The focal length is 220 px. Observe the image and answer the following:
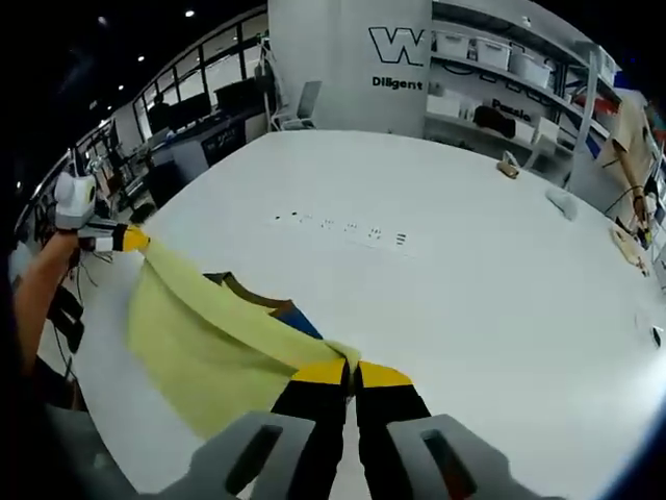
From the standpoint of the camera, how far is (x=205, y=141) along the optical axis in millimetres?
1487

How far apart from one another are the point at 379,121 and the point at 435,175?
6.752 feet

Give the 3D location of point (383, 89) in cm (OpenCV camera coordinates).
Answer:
(39.1, -180.8, 177.2)

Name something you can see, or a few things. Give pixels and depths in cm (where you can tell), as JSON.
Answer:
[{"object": "collar", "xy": [281, 309], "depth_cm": 25.8}, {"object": "yellow cloth", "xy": [204, 333]}]

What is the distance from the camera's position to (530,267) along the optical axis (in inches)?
11.47

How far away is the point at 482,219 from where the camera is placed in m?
0.378

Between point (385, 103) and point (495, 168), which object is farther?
point (385, 103)

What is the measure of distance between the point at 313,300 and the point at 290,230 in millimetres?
148

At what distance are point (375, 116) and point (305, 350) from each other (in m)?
2.543

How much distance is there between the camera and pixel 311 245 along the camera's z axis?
1.124ft

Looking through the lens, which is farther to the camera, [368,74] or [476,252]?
[368,74]

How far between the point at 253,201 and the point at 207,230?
121 mm

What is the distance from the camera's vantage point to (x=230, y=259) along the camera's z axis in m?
0.329

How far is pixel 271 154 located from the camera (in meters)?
0.641

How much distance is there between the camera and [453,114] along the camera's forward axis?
1.306 m

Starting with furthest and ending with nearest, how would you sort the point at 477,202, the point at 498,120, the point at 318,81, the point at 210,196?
the point at 318,81, the point at 498,120, the point at 210,196, the point at 477,202

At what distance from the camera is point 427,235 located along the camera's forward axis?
0.348m

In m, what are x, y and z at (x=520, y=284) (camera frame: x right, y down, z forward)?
(0.281, 0.039, 0.270)
